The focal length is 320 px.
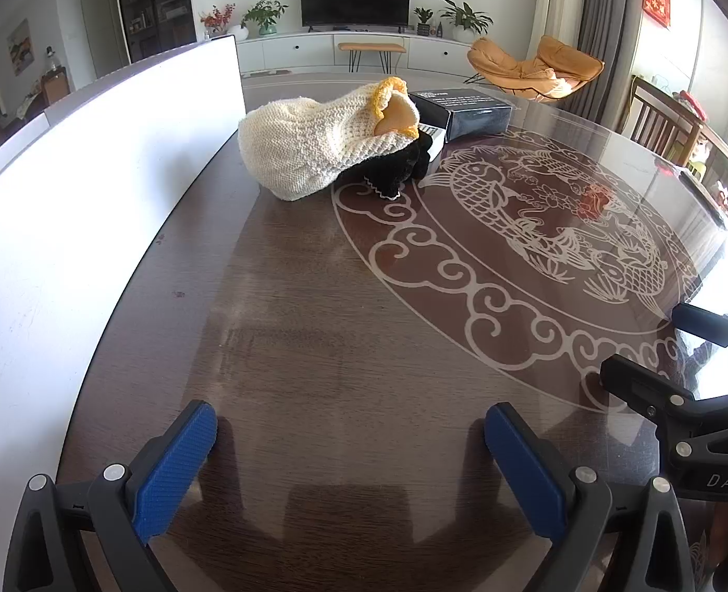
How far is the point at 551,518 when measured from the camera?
54mm

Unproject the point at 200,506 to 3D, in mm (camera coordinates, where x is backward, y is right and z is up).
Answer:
(-87, -59, -76)

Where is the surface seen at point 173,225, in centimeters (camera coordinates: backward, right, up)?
(-18.1, -12.5, 4.9)

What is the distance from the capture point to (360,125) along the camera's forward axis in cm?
15.6

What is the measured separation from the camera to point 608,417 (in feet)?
0.365

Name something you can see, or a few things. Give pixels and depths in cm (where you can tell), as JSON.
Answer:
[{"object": "white upright board", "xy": [69, 212]}, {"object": "black frilly cloth", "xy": [397, 168], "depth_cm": 18.4}, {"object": "black box", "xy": [465, 110], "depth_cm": 23.9}]

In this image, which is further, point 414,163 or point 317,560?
point 414,163

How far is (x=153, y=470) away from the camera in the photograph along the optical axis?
60 mm

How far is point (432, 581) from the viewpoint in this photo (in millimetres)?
75

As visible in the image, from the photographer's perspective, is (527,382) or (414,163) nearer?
(527,382)

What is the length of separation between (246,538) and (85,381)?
11.1 cm

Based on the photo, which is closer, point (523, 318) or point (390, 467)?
point (390, 467)

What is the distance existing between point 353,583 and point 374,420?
6.3 cm

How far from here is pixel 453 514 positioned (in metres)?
0.091

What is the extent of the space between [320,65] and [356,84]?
2439 millimetres

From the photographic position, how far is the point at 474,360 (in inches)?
5.12

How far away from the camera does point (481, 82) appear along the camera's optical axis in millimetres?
1701

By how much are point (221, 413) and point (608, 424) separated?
173mm
